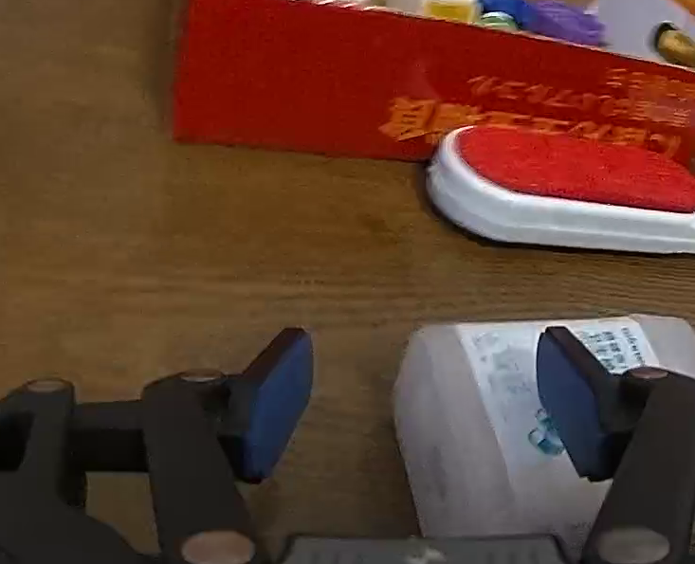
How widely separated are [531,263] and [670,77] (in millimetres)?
114

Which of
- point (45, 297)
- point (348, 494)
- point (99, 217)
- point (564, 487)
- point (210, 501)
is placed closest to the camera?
point (210, 501)

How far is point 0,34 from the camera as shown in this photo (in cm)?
30.2

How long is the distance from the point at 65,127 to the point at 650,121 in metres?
0.259

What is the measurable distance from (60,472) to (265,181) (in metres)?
0.197

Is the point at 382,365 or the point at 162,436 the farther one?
the point at 382,365

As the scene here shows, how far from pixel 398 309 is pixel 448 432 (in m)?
0.089

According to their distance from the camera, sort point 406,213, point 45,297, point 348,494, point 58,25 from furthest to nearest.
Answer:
point 58,25 > point 406,213 > point 45,297 > point 348,494

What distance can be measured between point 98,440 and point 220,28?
7.12 inches

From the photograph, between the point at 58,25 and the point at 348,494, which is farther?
the point at 58,25

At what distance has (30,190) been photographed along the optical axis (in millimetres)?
233

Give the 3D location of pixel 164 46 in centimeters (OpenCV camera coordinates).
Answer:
(-9.3, -11.3, 32.9)

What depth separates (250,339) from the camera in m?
0.211

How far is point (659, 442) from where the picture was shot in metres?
0.081

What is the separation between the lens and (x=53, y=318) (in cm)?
19.7

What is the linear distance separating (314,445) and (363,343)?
0.139 feet

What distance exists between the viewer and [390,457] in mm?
191

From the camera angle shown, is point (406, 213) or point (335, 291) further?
point (406, 213)

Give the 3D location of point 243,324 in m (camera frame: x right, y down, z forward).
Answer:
(-0.032, 0.013, 0.216)

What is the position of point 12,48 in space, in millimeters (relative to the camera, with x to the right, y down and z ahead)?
(-161, -103, 295)

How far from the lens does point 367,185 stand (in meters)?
0.282

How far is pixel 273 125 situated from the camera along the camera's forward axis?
0.275 metres

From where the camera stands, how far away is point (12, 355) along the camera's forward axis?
0.184 m
